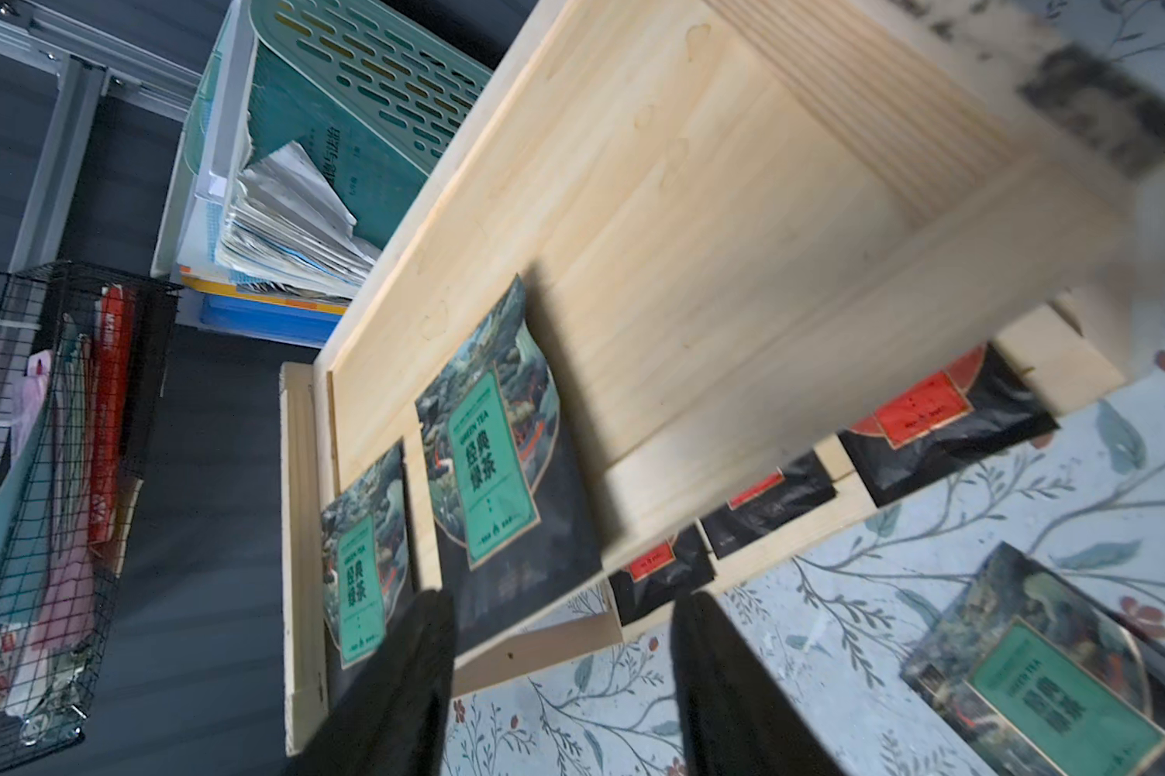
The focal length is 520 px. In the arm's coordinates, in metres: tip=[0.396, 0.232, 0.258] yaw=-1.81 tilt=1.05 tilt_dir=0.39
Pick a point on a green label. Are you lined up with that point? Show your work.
Green label: pixel (1094, 734)
Going straight down, the gripper lands at: (570, 618)
Offset right in the image ≈ 0.045 m
Offset up in the image ≈ -0.060 m
Image right, in the arm's axes = (cos(yaw), sin(yaw)) = (cos(-1.81), sin(-1.81)) = (-0.237, -0.972)
Image up, in the arm's axes = (-sin(yaw), cos(yaw)) = (0.972, -0.237)
Move = offset right × image right + offset up × image up = 0.045 × (-0.237, -0.972) + (-0.060) × (0.972, -0.237) = (-0.069, -0.030) m
Goal = tip + move = (0.396, 0.232) + (-0.069, -0.030) = (0.327, 0.202) m
Distance to move = √((-0.069)² + (-0.030)²) = 0.075 m
Lined up (within 0.02 m)? 0.075 ≥ 0.02, so no
